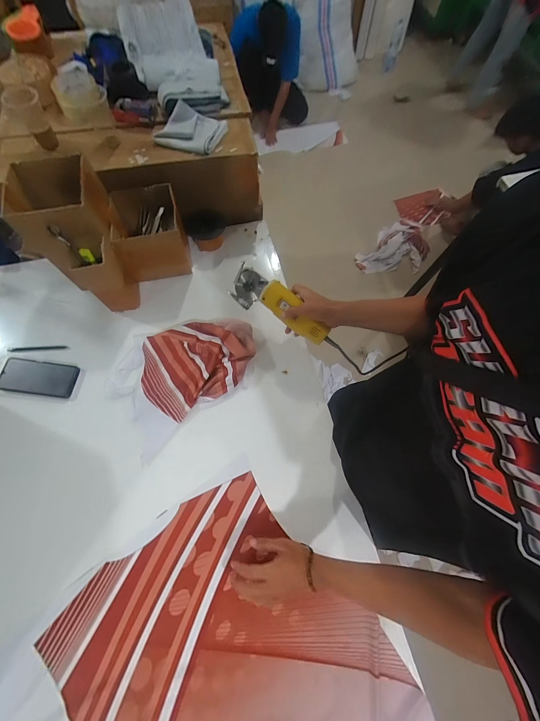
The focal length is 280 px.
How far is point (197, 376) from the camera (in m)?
0.648
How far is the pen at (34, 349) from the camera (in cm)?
68.8
